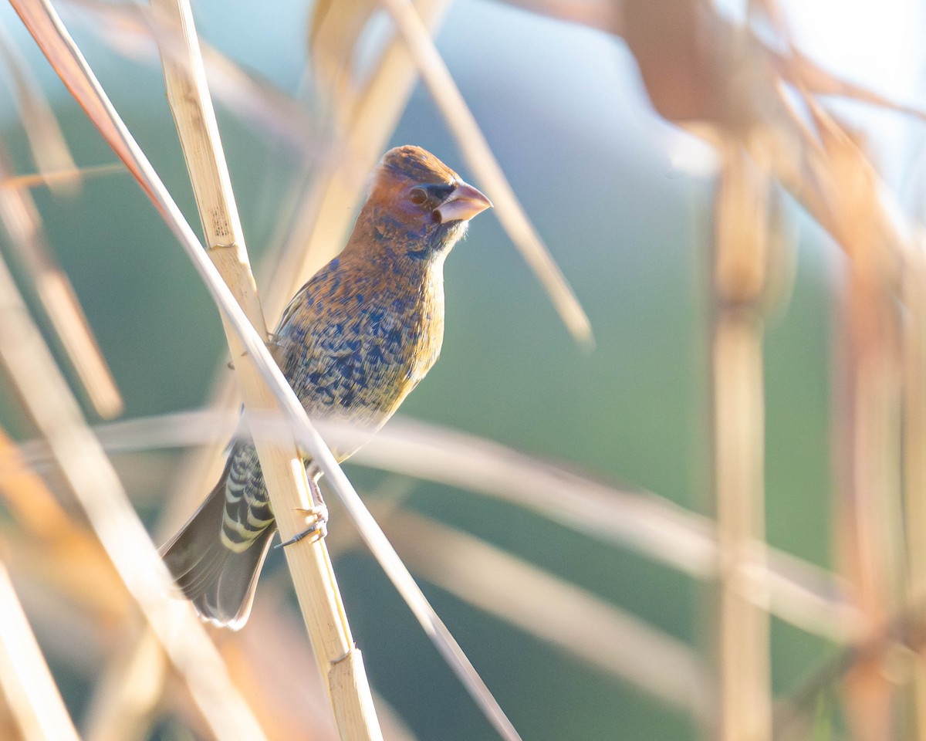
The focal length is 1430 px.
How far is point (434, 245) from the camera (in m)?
0.44
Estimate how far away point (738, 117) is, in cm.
32.0
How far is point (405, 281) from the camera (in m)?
0.44
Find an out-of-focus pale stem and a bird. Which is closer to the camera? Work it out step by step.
Out-of-focus pale stem: pixel (542, 495), depth ≈ 32.1 cm
Bird: pixel (335, 364), depth ≈ 44.1 cm
Depths: 32.1 < 44.1
Closer: out-of-focus pale stem
